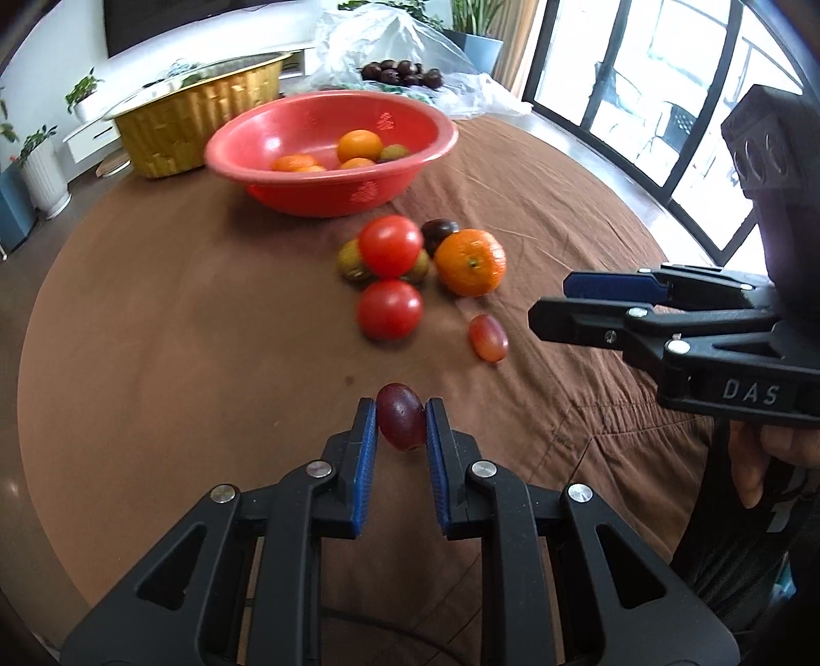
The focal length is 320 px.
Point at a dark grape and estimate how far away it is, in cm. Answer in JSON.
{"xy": [401, 422], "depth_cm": 11.5}
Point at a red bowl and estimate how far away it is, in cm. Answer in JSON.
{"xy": [328, 148], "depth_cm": 27.4}
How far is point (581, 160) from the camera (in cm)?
156.1
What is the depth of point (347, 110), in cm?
26.3
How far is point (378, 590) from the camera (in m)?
0.101
